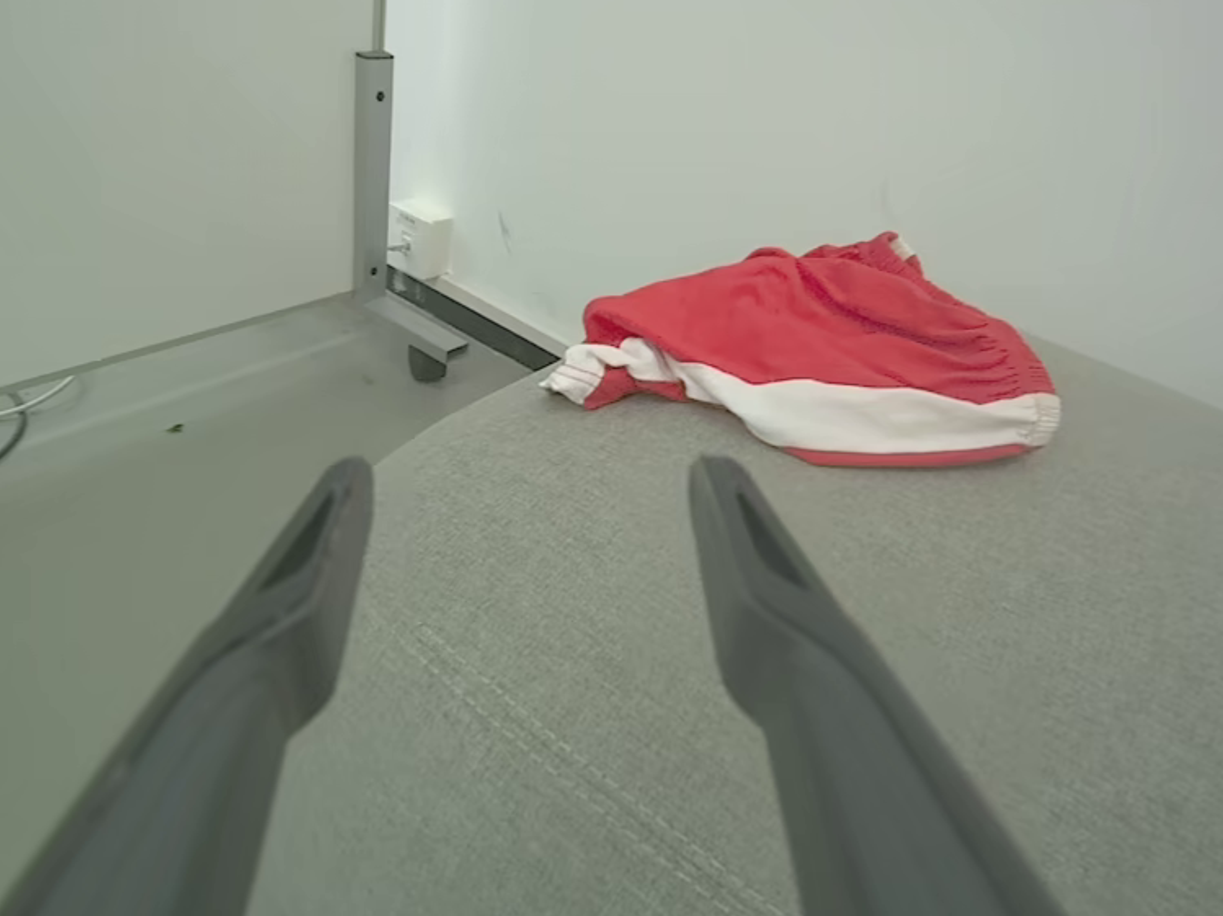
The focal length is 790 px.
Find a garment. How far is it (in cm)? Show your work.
Position in the image: (823, 355)
Endpoints: (579, 343), (1036, 352)
Size in pixels = sqrt((1036 - 579)^2 + (352 - 343)^2) = 457 px
Physical size: about 21.5 cm
Depth = focal length * physical size / size in pixels = 790 * 21.5 / 457 = 37.2 cm
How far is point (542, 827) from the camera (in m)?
0.255
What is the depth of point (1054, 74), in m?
0.607
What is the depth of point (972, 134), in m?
0.656
